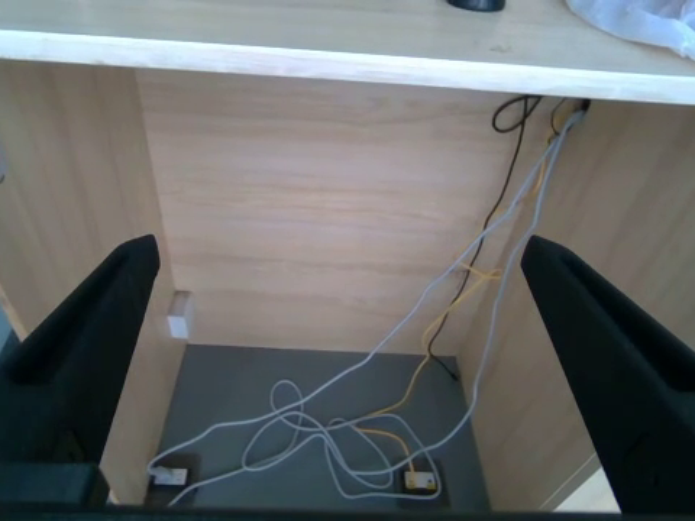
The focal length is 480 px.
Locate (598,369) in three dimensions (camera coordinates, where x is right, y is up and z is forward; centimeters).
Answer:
(5.2, -2.3, 10.6)

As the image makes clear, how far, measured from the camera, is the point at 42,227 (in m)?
0.51

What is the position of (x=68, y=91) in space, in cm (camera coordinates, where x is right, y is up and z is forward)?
(-33.2, 20.1, 55.6)

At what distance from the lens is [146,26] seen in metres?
0.30

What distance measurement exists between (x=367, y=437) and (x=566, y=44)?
98.2 cm

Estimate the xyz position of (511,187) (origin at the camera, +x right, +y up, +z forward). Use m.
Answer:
(0.316, 0.142, 0.978)

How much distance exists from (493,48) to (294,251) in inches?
30.32

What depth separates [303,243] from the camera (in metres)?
1.05

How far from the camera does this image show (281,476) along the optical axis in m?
1.07

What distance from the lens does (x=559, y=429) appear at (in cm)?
86.1

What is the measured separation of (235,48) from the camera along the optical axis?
0.29 metres

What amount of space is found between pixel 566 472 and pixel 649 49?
0.70 metres

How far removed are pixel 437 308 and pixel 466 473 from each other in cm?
38.2

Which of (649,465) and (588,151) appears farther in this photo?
(588,151)

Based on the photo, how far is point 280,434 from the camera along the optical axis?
3.712ft

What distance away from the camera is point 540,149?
92.4 cm

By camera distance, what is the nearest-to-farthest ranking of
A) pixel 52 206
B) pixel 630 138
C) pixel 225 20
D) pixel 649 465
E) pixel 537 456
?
pixel 649 465 → pixel 225 20 → pixel 52 206 → pixel 630 138 → pixel 537 456

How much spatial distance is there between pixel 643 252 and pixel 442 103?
1.297 feet

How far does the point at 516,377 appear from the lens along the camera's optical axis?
1.01 m

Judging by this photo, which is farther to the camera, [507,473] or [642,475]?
[507,473]

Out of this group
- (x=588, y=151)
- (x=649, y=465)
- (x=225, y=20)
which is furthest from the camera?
(x=588, y=151)

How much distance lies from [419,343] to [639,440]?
1.21 metres

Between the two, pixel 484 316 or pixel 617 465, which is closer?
pixel 617 465
